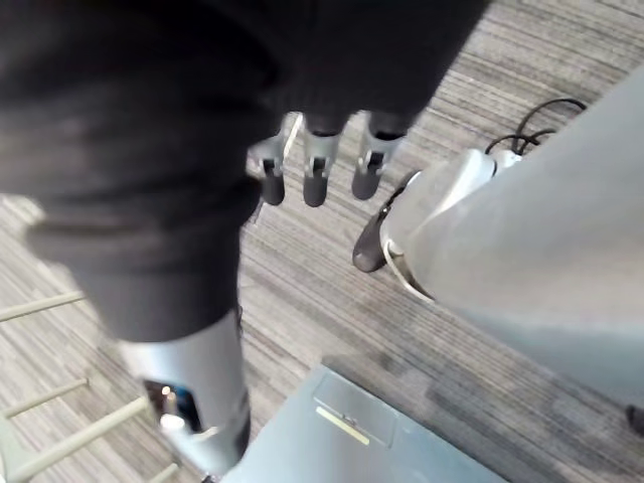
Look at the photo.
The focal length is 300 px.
Pick the nearer of pixel 514,273 and pixel 512,412.
pixel 514,273

Need depth of pixel 416,44 from the camera.
0.066 metres

Which of the two, pixel 571,282 or pixel 252,368, is further from the camera?
pixel 252,368

Please tell me the depth of pixel 596,347 as seen from the camera.
0.076 metres

